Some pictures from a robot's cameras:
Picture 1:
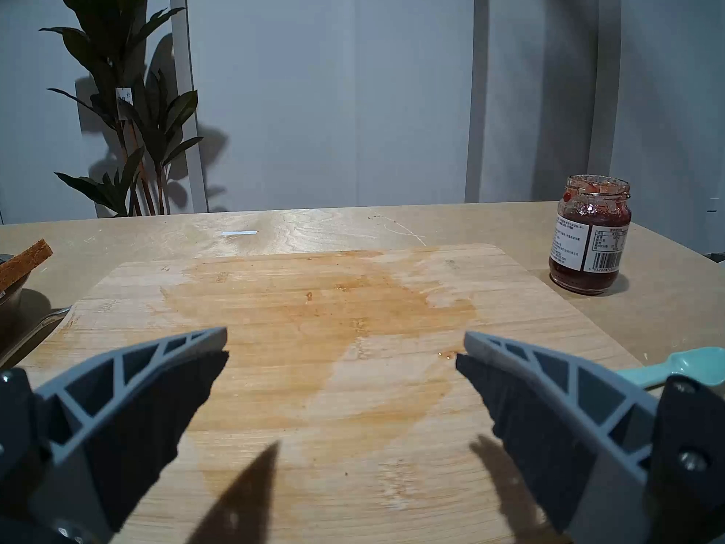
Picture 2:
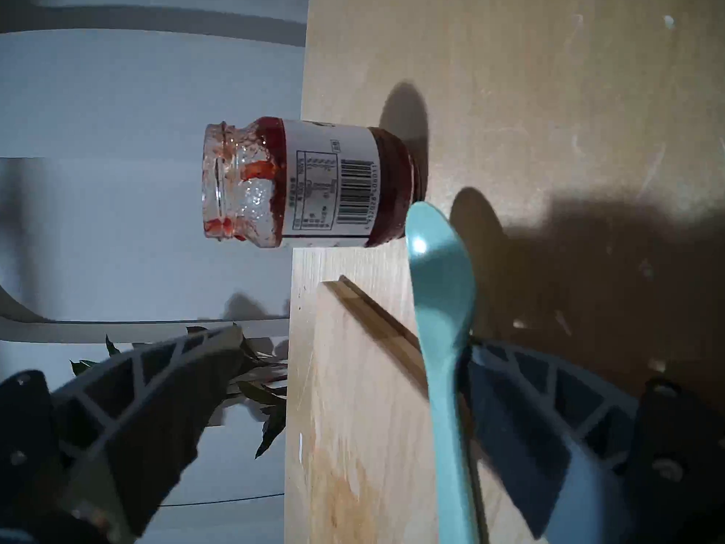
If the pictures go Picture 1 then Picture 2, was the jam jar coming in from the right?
Yes
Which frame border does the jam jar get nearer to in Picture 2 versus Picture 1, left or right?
Left
